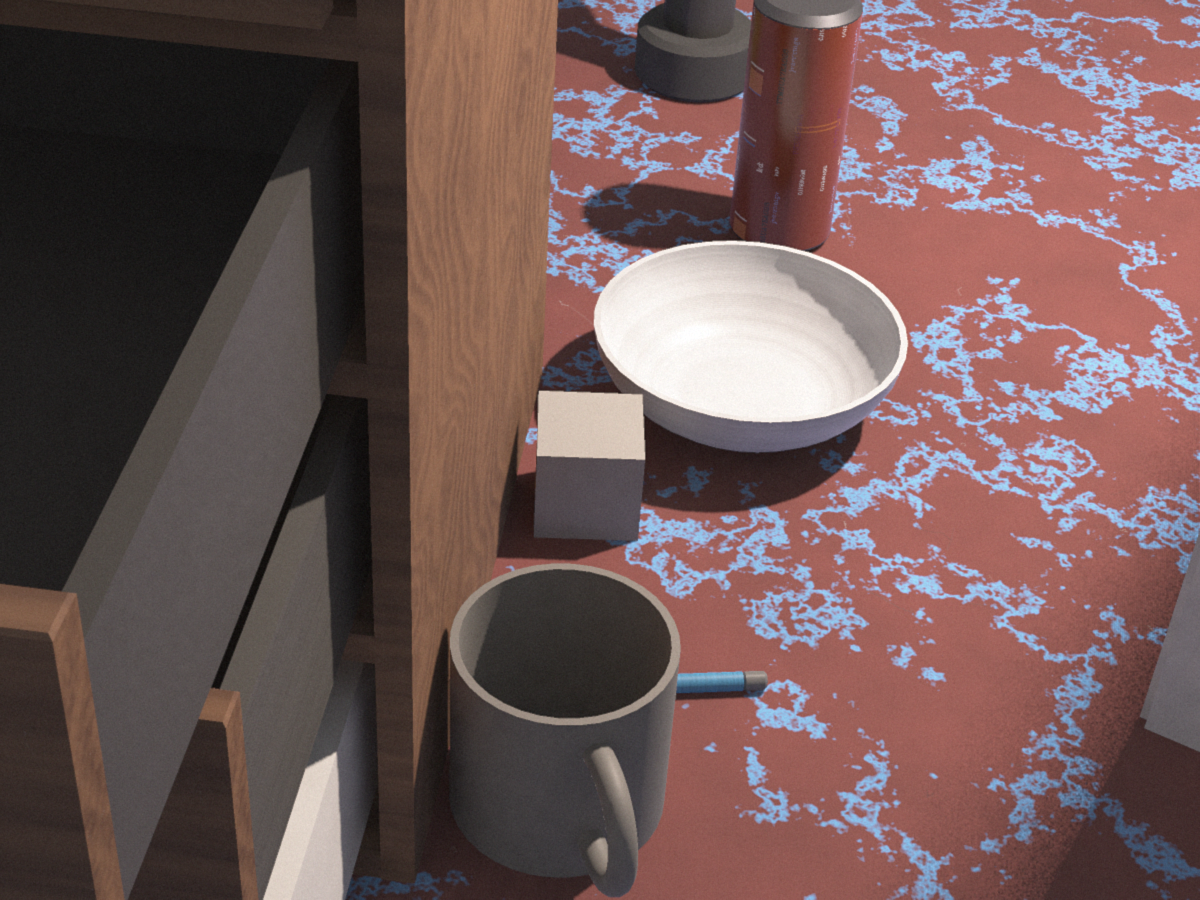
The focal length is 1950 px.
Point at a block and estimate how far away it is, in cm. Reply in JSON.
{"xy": [589, 465], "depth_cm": 80.0}
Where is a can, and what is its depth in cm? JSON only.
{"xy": [794, 120], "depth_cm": 95.3}
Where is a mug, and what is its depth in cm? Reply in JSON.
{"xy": [562, 765], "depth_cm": 64.7}
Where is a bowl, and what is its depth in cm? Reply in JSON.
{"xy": [749, 344], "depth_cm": 93.4}
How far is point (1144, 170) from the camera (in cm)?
109.5
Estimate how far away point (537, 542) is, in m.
0.82
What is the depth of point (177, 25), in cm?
48.4
